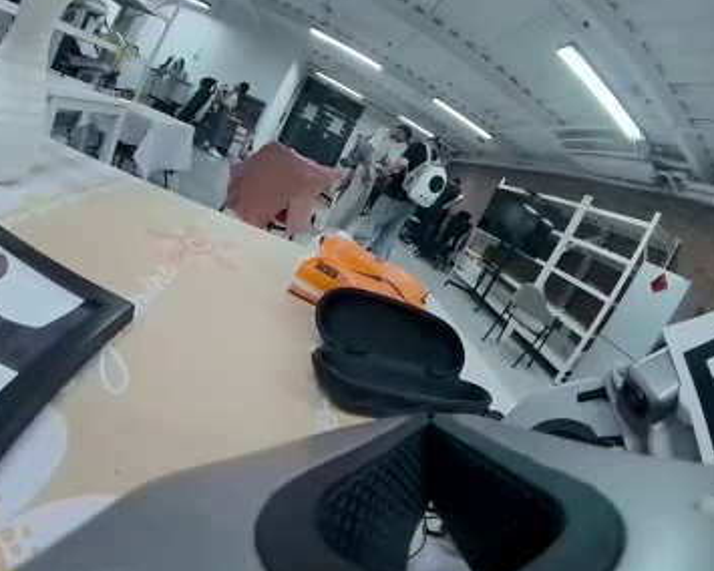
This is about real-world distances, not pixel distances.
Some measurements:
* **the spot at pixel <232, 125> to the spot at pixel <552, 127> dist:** 535 centimeters.
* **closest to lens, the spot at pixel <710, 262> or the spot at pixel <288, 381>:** The spot at pixel <288, 381>.
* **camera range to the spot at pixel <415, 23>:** 278 centimeters.
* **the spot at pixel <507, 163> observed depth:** 463 centimeters.
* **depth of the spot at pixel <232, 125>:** 512 centimeters.
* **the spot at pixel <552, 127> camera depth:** 336 centimeters.
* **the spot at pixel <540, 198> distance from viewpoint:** 366 centimeters.
